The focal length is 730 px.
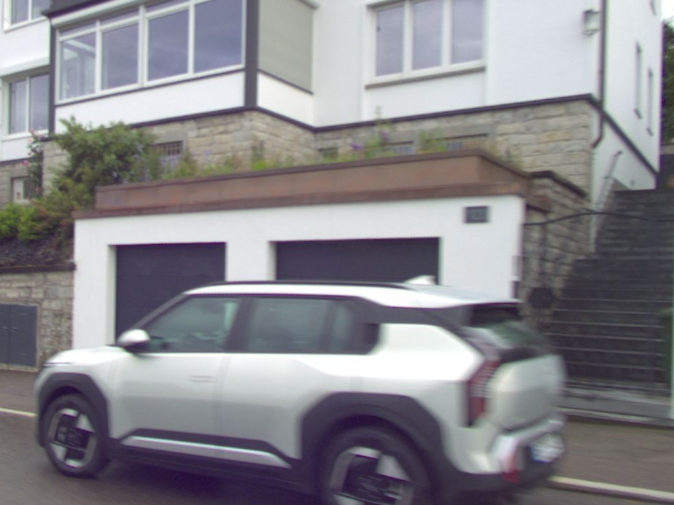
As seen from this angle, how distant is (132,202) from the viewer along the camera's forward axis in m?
11.7

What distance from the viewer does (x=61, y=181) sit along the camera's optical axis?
44.9 feet

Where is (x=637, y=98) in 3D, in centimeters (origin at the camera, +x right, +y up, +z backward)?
(708, 361, -1969)

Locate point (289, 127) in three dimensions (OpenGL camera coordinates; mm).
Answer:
(-1022, 2540, -15416)

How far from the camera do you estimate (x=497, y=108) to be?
14.7m

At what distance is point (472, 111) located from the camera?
14923 mm

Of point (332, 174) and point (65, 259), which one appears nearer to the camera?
point (332, 174)

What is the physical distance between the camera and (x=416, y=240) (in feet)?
31.1

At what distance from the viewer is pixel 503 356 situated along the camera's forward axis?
171 inches

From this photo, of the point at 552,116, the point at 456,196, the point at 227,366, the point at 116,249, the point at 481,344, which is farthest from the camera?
the point at 552,116

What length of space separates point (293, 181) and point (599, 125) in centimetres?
745

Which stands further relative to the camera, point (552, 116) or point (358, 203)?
point (552, 116)

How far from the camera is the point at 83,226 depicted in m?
11.9

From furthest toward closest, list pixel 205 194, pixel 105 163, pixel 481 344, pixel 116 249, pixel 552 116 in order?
pixel 552 116, pixel 105 163, pixel 116 249, pixel 205 194, pixel 481 344

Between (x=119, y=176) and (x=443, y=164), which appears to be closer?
(x=443, y=164)

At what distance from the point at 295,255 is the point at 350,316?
5.54 metres

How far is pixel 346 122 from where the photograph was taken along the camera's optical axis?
52.8 ft

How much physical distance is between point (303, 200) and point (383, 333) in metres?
5.54

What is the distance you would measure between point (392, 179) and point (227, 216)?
8.00ft

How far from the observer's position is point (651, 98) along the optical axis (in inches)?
875

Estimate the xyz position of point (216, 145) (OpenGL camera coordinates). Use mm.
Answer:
(-2419, 2097, -14476)

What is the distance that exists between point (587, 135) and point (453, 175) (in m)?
5.66

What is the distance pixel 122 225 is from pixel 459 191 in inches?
214
